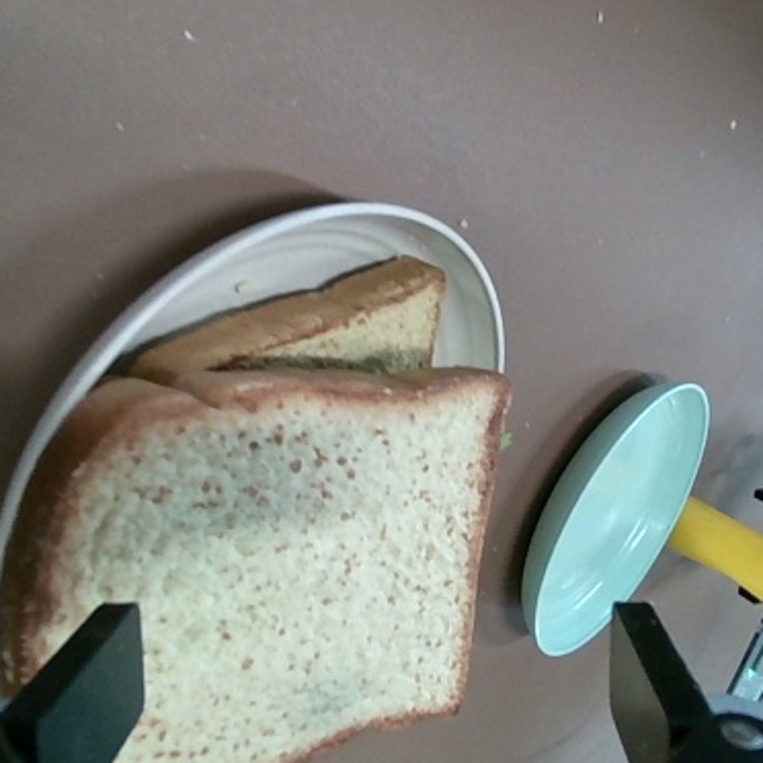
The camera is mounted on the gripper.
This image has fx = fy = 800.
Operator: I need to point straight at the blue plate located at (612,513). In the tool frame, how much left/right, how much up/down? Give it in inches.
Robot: 5.4 to the right and 4.3 down
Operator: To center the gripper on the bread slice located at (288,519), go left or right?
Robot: left
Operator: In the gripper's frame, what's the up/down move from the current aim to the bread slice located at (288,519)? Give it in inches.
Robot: 0.1 up
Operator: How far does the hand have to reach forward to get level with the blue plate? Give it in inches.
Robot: 15.1
